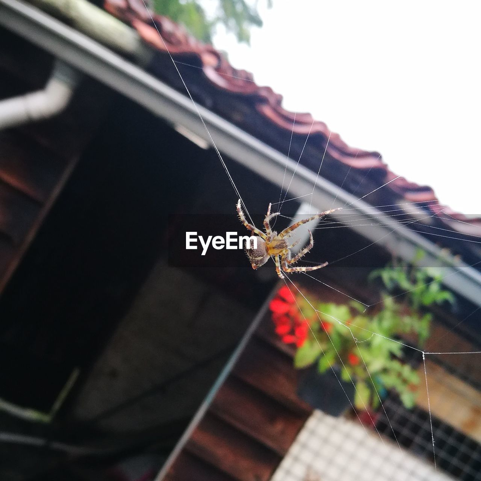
What's the real length of the green leaf seen at (307,353), longest dimension? (Unit: meters) Number only.
0.11
Not the length, the width: how wide is the potted plant? (Unit: meters) Number only.
0.55
To pick up the green leaf seen at (307,353), how wide is it across? (Unit: meters) Number only.
0.06
What's the minimum gripper opening that fits around the hanging plant basket? (Unit: meters) Number only.
0.20
